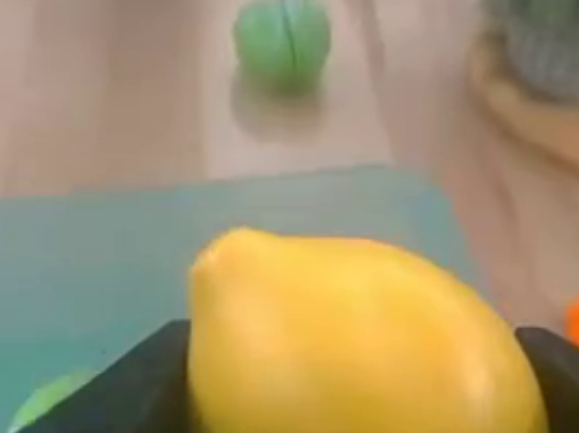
### I need the depth offset of the spot at (x=478, y=51) relative to the spot at (x=566, y=317), please.
10.9 cm

### Tell me how far it is between the spot at (x=375, y=398) and the spot at (x=566, y=216).
29.3 cm

### For this image, determine the depth of the spot at (x=384, y=135).
37.1 cm

### am i right that the spot at (x=375, y=398) is further from camera than the spot at (x=78, y=9)
Return a boolean.
false

